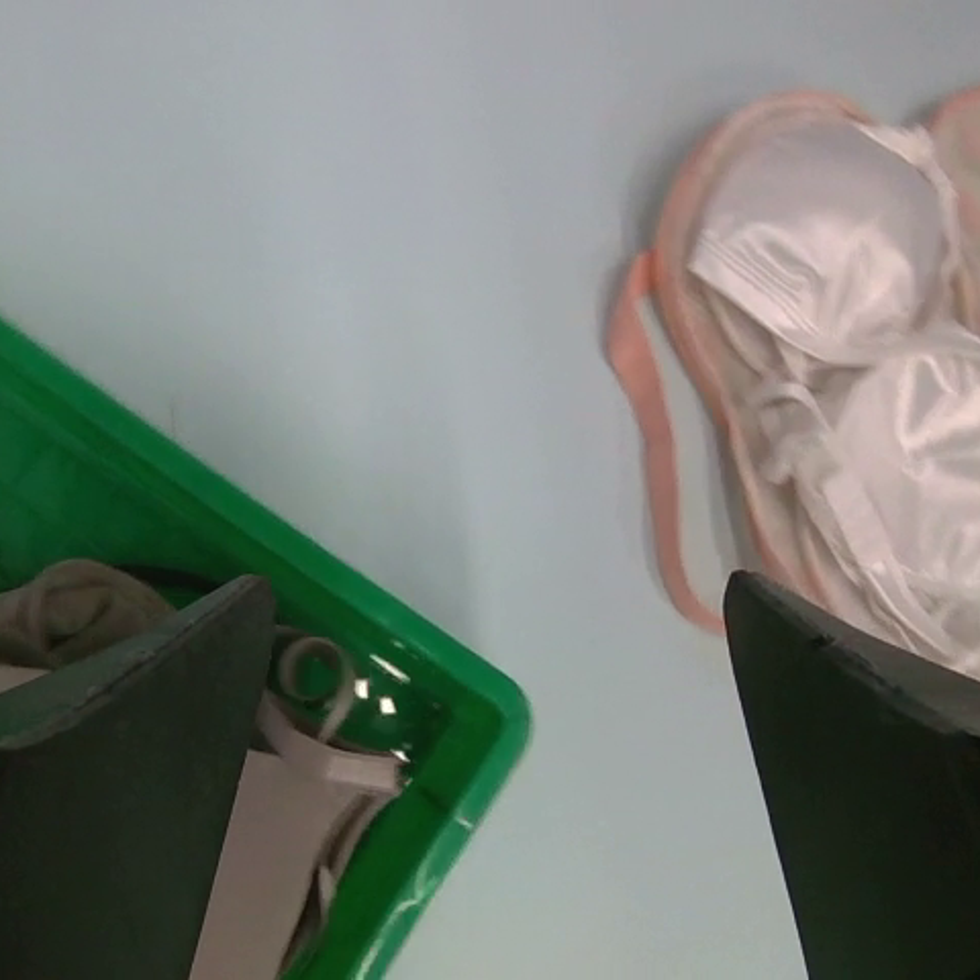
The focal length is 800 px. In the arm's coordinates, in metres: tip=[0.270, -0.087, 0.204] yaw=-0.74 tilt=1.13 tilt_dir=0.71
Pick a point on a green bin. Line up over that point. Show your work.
Green bin: at (25, 468)
Going straight down, the gripper lands at: (412, 635)
Gap right in the image ≈ -0.144 m
Gap up in the image ≈ 0.066 m
Image right, in the arm's axes = (cos(yaw), sin(yaw)) = (cos(-0.74), sin(-0.74)) = (0.738, -0.674)
Image up, in the arm's axes = (-sin(yaw), cos(yaw)) = (0.674, 0.738)
Move = gap right × image right + gap up × image up = -0.144 × (0.738, -0.674) + 0.066 × (0.674, 0.738) = (-0.062, 0.146) m
New position = tip + move = (0.270, -0.087) + (-0.062, 0.146) = (0.208, 0.059) m
Distance to move = √((-0.062)² + 0.146²) = 0.159 m
Lined up before moving (within 0.02 m)? 0.159 ≥ 0.02, so no
